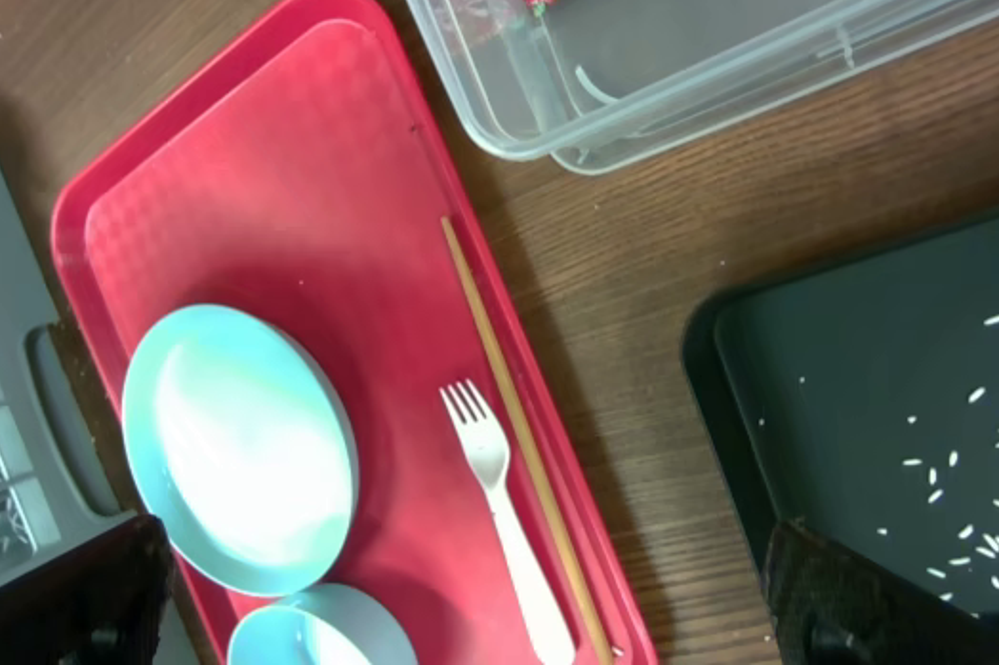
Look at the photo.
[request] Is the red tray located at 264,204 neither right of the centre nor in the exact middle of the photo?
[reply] yes
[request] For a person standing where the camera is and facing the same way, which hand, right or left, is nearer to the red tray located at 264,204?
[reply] left
